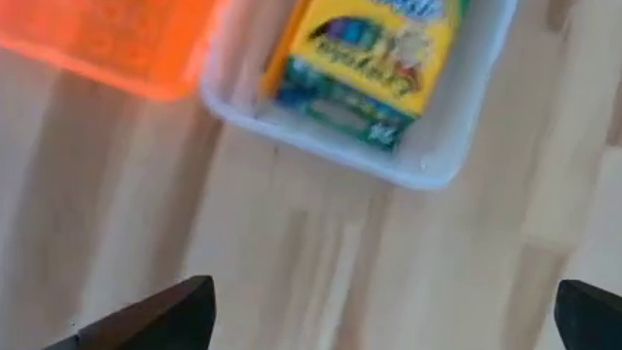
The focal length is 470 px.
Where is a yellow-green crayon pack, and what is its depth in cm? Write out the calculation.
Position in the image: (365, 49)
Edge pixels: (307, 2), (443, 64)
Apparent span = √((443 − 307)² + (64 − 2)²) = 149 px
Actual span ≈ 7.5 cm
Depth = focal length × actual span / apparent span = 470 × 7.5 / 149 = 23.7 cm
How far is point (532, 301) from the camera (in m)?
0.275
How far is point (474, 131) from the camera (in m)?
0.273
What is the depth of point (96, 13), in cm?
24.2
